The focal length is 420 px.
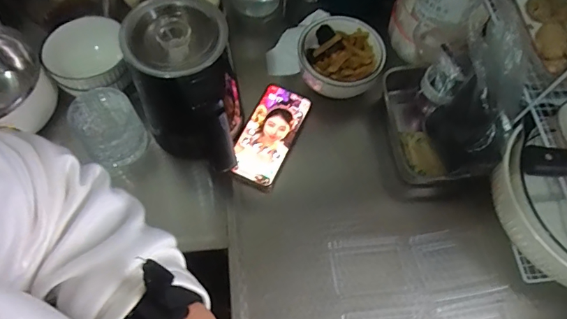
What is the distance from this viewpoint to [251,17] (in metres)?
0.72

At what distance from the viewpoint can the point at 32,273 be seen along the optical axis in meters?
0.27

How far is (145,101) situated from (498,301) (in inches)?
20.85

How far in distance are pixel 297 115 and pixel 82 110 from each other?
300 millimetres

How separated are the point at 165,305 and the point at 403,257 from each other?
1.239 feet

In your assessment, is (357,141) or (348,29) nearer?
(348,29)

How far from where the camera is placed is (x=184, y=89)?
518 mm

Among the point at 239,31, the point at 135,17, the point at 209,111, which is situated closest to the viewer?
the point at 209,111

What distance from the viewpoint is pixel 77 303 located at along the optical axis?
27.0cm

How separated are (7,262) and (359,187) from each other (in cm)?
98.3

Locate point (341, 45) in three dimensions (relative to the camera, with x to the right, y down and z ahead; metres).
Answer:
(0.087, -0.172, 0.626)

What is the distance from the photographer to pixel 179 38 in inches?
18.77

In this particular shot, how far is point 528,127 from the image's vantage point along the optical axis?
1.738 feet

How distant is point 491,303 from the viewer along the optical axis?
0.53 metres

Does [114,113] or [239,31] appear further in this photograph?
[239,31]

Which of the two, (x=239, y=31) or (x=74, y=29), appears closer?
(x=74, y=29)

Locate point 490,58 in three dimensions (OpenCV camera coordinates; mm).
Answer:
(241, -117, 484)

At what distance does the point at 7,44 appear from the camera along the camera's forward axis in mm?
601

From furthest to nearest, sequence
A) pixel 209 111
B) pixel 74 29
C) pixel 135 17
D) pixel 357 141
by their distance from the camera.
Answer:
pixel 357 141 > pixel 74 29 > pixel 135 17 > pixel 209 111

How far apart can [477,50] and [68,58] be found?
0.56 meters

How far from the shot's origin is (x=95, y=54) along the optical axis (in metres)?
0.62

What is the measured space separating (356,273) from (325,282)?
44 millimetres

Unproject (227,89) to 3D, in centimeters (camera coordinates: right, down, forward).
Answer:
(-8.5, -10.6, 63.0)
